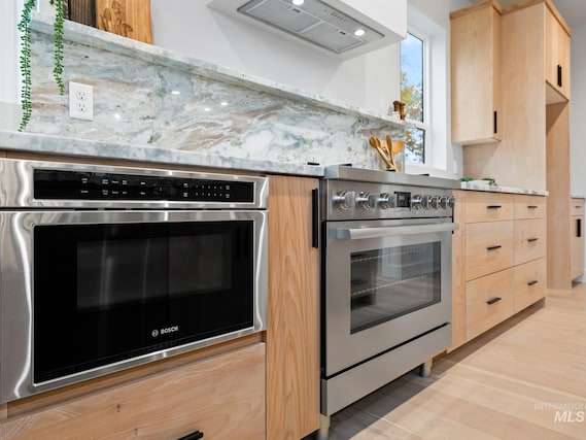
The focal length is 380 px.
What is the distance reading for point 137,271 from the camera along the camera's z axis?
33.0 inches

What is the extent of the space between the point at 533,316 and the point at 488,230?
43.5 inches

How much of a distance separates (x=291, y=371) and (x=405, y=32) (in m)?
1.81

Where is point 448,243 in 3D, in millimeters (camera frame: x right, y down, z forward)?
(743, 113, 1867)

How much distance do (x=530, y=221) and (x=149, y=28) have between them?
2.80 m

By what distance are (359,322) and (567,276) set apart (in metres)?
3.34

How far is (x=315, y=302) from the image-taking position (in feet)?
4.02

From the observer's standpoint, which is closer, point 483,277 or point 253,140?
point 253,140

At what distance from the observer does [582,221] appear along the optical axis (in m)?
4.11

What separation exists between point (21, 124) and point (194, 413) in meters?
0.96

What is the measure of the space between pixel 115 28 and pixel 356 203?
1.04 meters

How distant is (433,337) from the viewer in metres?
1.76

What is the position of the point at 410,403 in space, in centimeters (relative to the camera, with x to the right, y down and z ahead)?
(48, 75, 159)

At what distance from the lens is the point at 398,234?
146 cm

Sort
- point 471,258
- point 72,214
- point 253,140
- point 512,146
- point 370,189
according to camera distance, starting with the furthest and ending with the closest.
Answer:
point 512,146 > point 471,258 > point 253,140 > point 370,189 > point 72,214

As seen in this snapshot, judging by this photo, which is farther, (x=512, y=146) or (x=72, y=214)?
(x=512, y=146)

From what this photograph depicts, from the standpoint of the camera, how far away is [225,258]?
39.5 inches

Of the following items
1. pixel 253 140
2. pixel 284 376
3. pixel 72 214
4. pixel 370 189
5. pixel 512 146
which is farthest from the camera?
pixel 512 146

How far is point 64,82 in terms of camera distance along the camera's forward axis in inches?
49.1

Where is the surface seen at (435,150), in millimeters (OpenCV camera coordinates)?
(1226, -597, 3368)

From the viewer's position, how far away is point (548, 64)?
3282 millimetres

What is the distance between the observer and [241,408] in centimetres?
102

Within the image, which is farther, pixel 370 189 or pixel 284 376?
pixel 370 189
